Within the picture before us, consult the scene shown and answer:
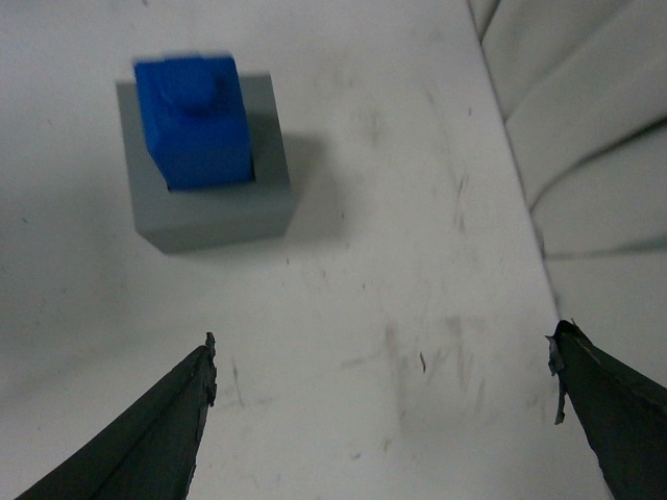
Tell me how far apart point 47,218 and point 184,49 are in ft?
0.557

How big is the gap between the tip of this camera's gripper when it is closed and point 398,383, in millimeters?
240

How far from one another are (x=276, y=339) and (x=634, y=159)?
256 millimetres

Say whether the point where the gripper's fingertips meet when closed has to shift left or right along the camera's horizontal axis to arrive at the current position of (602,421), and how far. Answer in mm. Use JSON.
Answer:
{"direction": "right", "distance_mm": 48}

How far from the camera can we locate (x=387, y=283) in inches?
13.22

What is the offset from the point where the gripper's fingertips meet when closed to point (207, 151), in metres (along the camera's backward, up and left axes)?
(-0.092, 0.071, 0.066)

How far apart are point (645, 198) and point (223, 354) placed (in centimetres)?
28.6

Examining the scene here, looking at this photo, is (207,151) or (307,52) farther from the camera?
(307,52)

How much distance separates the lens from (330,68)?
0.360 m

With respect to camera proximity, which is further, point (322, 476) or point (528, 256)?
point (528, 256)

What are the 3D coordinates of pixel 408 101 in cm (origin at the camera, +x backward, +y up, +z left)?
(-37.0, 13.7, -6.6)

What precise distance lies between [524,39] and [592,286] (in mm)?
196

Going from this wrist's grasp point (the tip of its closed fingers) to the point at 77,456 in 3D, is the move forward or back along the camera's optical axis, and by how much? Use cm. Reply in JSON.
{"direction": "back", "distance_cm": 3.4}

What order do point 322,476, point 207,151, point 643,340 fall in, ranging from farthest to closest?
point 322,476 → point 643,340 → point 207,151

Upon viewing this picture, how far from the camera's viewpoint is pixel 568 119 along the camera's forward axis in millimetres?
277

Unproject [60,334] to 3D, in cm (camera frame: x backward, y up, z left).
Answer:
(-27.8, -5.4, 18.4)

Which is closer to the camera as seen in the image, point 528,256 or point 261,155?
point 261,155

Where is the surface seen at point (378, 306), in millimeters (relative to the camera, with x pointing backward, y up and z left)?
(-331, -41, -36)

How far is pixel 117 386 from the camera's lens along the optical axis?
0.281 meters

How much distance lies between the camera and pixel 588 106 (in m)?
0.255

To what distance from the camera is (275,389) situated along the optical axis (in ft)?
0.996

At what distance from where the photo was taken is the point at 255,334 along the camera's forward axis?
1.008ft

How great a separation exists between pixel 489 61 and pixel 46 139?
0.373m

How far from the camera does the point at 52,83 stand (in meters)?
0.307

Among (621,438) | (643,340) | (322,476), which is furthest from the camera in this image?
(322,476)

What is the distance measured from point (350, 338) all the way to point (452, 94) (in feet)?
0.790

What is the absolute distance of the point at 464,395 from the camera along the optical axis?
33.3 centimetres
